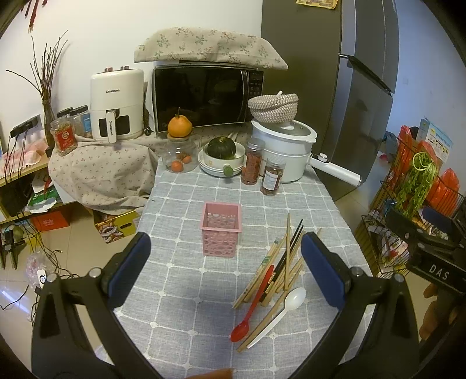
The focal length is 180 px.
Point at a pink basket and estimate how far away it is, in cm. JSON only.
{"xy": [220, 219], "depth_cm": 39.1}
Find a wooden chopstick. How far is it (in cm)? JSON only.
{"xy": [264, 323], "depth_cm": 24.5}
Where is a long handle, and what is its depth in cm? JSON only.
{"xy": [282, 313], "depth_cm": 26.0}
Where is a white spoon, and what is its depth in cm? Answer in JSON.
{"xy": [293, 300], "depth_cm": 28.2}
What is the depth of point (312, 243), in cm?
9.4
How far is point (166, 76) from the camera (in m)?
0.503
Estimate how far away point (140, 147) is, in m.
0.621
